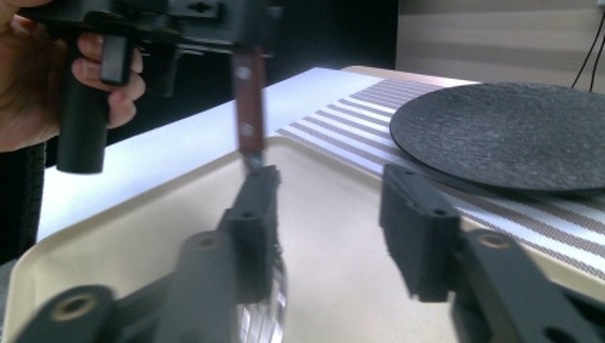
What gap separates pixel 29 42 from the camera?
180 millimetres

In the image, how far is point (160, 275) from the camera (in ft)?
0.730

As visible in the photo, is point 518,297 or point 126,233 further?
point 126,233

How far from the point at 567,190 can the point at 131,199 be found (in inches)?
13.65

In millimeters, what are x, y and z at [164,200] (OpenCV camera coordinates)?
(-134, 29, 302)

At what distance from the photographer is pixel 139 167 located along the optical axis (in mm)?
377

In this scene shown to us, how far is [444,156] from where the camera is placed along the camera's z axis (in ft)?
0.896

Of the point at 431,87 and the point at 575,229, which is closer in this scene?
the point at 575,229

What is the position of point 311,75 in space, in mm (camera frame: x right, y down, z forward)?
(19, -183, 591)

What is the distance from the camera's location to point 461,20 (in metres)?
1.312

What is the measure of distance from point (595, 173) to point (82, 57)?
0.349 meters

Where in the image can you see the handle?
(250,113)

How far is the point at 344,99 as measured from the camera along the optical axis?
1.491 feet

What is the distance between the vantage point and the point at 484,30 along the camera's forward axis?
4.157 ft

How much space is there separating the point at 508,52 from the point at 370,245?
1.392m

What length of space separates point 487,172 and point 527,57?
1.282 meters

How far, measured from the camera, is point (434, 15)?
138.3 cm

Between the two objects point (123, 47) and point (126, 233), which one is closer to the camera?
point (123, 47)
